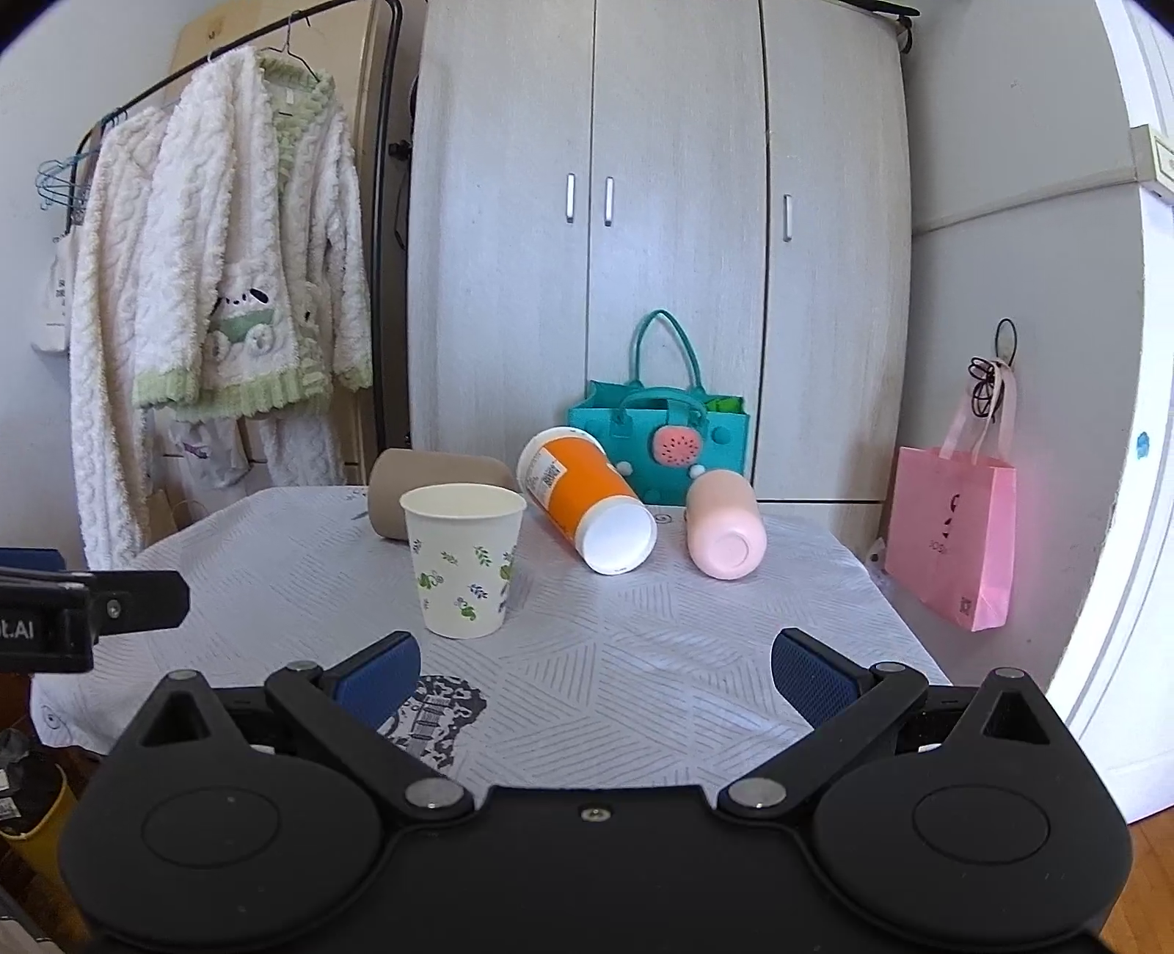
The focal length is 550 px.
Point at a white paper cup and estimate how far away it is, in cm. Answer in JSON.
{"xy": [464, 562], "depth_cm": 29.3}
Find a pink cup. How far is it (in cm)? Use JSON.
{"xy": [723, 525], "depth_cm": 38.4}
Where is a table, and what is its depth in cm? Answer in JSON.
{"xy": [661, 661], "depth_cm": 30.1}
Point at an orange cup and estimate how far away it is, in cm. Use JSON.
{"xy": [584, 500], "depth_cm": 39.9}
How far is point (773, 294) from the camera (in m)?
0.979
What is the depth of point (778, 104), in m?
0.834
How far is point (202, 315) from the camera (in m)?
0.584
